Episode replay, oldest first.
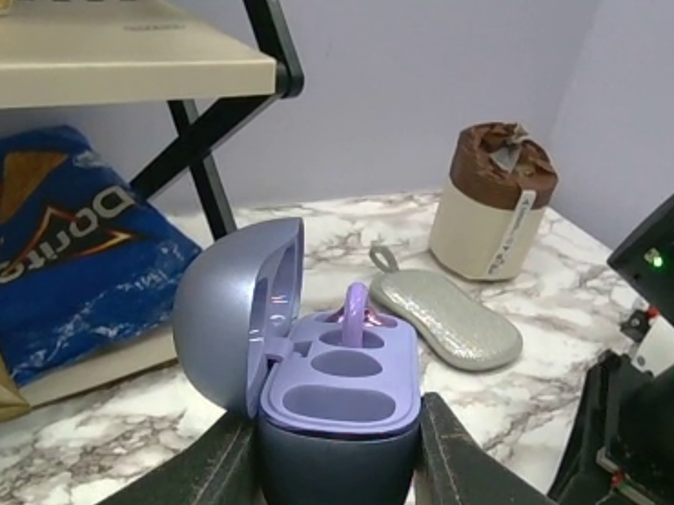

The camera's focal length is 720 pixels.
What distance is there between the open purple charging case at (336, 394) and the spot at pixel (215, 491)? 1.3 inches.
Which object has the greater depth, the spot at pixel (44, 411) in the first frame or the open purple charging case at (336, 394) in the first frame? The spot at pixel (44, 411) in the first frame.
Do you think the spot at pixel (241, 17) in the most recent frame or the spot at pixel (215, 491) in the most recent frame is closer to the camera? The spot at pixel (215, 491) in the most recent frame.
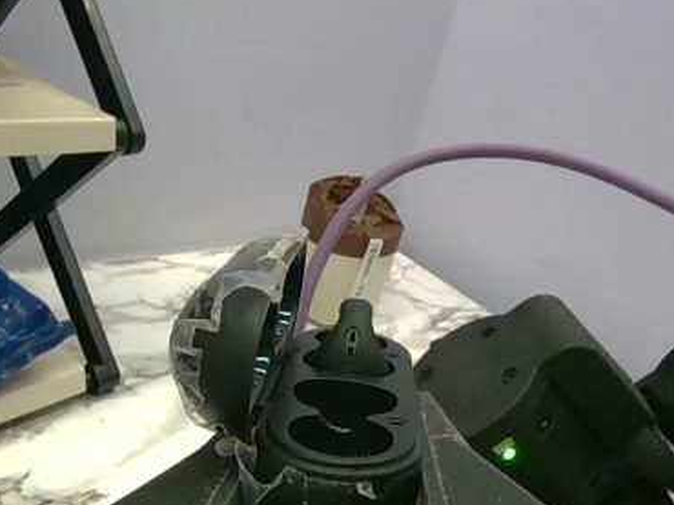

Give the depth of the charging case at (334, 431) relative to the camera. 4.2 inches.
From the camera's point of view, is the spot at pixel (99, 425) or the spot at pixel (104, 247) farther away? The spot at pixel (104, 247).
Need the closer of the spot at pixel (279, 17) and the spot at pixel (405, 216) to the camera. The spot at pixel (279, 17).
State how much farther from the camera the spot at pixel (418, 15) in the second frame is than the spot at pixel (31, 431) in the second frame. 16.1 inches.
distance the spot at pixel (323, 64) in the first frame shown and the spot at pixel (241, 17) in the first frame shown 4.2 inches.
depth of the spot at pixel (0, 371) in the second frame 19.2 inches.
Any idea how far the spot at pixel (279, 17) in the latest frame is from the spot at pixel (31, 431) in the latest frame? 20.0 inches.
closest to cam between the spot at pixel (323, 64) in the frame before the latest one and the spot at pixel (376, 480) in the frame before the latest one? The spot at pixel (376, 480) in the frame before the latest one.
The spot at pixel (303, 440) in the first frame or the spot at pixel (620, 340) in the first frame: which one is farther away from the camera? The spot at pixel (620, 340) in the first frame.
